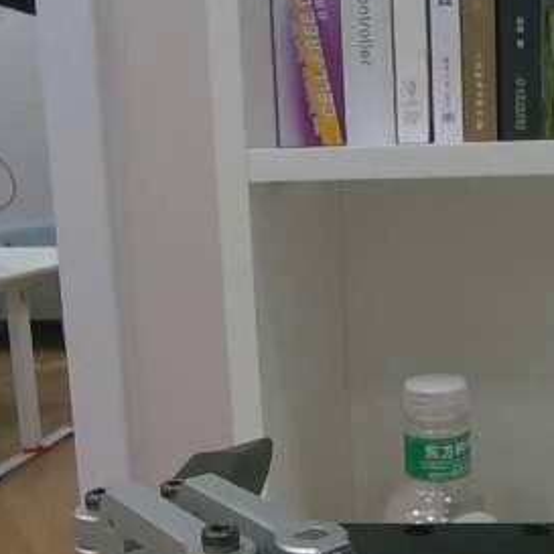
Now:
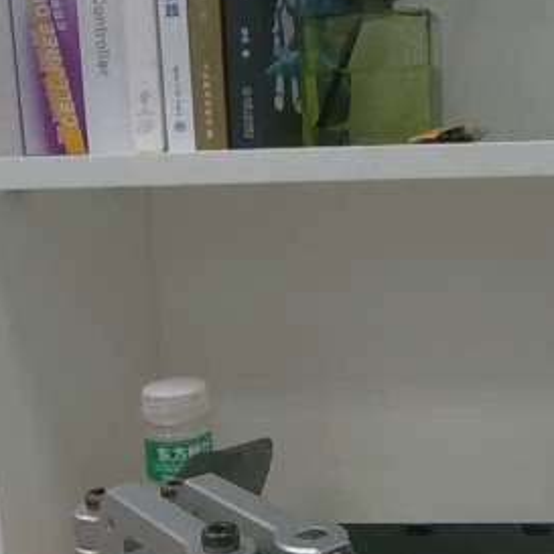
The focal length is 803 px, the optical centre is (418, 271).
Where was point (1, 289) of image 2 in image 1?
[266, 282]
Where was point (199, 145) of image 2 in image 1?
[467, 136]
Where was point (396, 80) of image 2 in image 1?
out of view
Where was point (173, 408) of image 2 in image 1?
[436, 405]
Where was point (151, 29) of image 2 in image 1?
[420, 18]
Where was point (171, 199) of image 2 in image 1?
[364, 194]
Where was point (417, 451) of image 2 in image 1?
out of view
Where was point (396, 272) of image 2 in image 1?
out of view
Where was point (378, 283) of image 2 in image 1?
out of view
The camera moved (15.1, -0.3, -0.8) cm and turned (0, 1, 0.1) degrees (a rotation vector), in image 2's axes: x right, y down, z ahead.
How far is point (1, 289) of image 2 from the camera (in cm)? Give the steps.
In image 1: (266, 282)
Lens distortion: small
Without the rotation = (266, 282) rotated by (0, -1, -0.1) degrees = (251, 282)
Disparity in x = 251 - 1 = 250 px
Pixels from centre = 251 - 418 = -167 px
Depth = (focal length * move right - pixels from centre * move ahead) / disparity = (803 * 15.1 - (-167) * (-0.8)) / 250 = (12125.3 - 133.6) / 250 = 11991.7 / 250 = 48.0 cm
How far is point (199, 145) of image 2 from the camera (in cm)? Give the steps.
In image 1: (467, 136)
Lens distortion: small
Without the rotation = (467, 136) rotated by (0, -1, -0.1) degrees = (453, 136)
Disparity in x = 453 - 199 = 254 px
Pixels from centre = 453 - 418 = 35 px
Depth = (focal length * move right - pixels from centre * move ahead) / disparity = (803 * 15.1 - 35 * (-0.8)) / 254 = (12125.3 - (-28)) / 254 = 12153.3 / 254 = 47.8 cm
